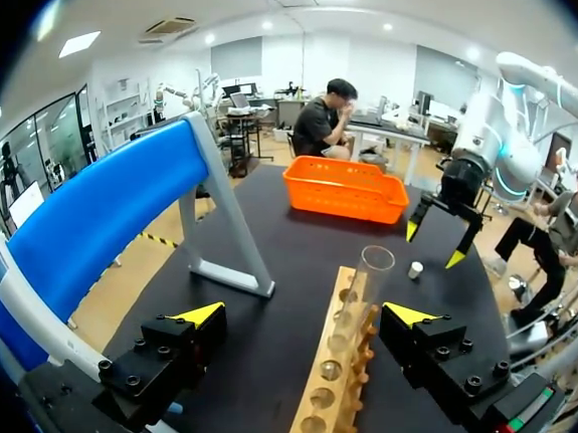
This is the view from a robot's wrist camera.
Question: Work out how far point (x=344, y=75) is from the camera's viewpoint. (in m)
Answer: 4.02 metres

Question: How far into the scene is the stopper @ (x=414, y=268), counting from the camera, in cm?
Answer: 33 centimetres

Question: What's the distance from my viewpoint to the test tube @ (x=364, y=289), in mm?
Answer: 118 millimetres

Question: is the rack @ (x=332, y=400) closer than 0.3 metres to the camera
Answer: Yes

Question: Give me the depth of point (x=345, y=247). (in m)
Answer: 0.41 metres

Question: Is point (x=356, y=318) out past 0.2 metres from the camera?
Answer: No

